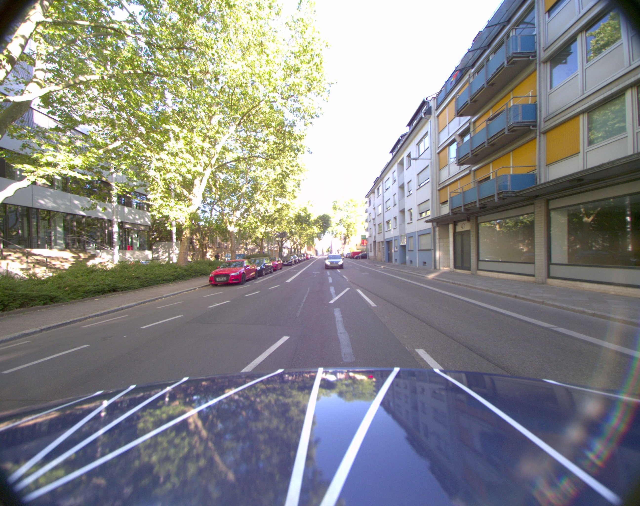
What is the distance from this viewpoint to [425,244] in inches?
770

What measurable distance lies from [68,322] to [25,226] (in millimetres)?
19156

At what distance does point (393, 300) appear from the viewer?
25.7ft

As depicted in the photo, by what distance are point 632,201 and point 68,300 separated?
18.2 m

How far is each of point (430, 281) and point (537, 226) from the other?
18.0 feet

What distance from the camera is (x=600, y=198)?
7.12m

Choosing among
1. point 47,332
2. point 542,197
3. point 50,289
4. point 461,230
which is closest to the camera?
point 47,332

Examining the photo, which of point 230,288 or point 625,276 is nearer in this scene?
point 625,276

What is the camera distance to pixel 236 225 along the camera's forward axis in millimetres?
25470

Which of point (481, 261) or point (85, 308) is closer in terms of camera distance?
point (85, 308)

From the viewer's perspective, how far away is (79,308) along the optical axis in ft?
24.9

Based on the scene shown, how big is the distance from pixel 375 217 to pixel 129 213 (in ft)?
110

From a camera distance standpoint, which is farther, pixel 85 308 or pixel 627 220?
pixel 627 220

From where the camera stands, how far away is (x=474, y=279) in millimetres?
12218

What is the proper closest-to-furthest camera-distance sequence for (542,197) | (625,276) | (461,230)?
(625,276), (542,197), (461,230)

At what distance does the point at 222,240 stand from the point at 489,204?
4695cm

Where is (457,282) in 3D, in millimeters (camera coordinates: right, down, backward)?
(7091, 1371, -11672)

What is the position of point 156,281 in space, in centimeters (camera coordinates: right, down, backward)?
(-871, 134, -1185)

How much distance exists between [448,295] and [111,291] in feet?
44.3

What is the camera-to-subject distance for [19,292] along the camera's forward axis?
6753 mm

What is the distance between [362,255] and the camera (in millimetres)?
54055

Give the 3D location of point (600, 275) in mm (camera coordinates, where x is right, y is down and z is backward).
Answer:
(8910, 635, -7164)

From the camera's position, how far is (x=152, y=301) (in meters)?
8.90
